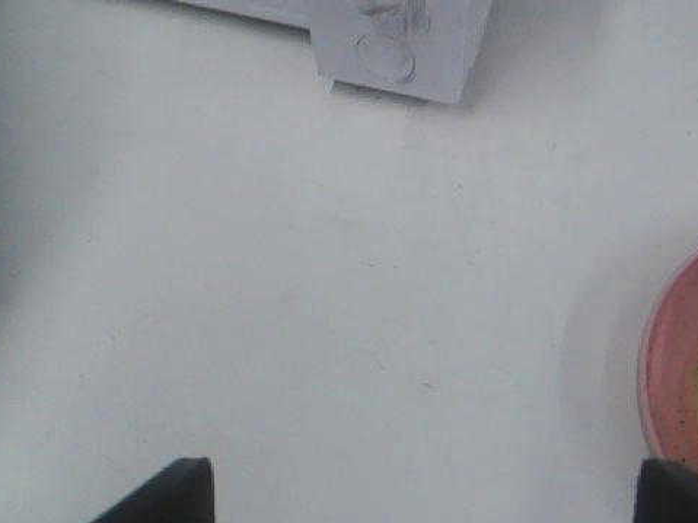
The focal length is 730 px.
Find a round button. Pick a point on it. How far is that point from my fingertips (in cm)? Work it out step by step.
Where the fingertips would meet: pixel (429, 510), depth ~ 12.0 cm
Round button: pixel (385, 54), depth ~ 43.1 cm
Forward = object depth - fingertip depth = 43.1 - 12.0 = 31.1 cm
Right of the fingertips ~ -2.6 cm
Down from the fingertips ~ -18.9 cm
Straight-line distance = sqrt(forward**2 + right**2 + down**2) = sqrt(31.1**2 + (-2.6)**2 + (-18.9)**2) = 36.5 cm
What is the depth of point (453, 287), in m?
0.430
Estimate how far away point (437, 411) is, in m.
0.401
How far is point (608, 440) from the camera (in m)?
0.397
